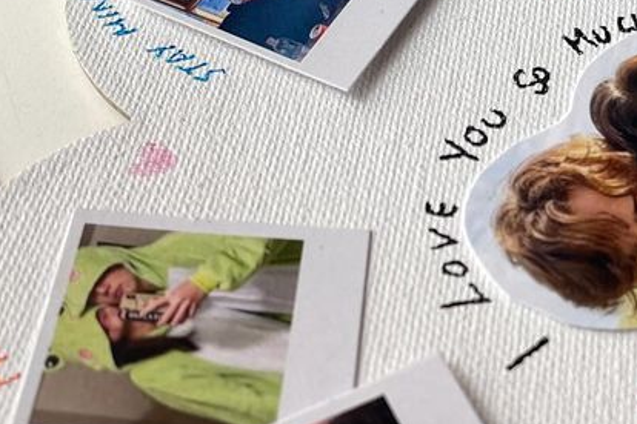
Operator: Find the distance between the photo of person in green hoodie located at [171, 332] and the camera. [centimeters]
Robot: 32 cm.
